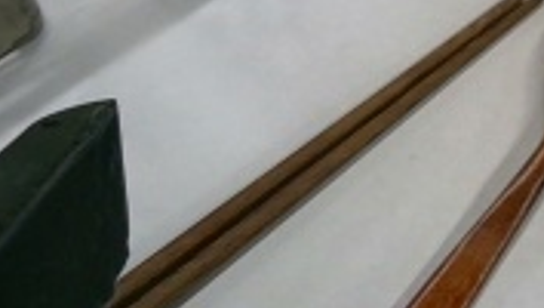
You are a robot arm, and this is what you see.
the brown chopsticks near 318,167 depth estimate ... 21.6cm
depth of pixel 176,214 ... 21.0cm
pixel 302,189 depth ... 21.3cm
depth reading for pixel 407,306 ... 19.7cm
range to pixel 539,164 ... 21.3cm
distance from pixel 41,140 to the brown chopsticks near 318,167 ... 13.6cm
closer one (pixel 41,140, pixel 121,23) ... pixel 41,140
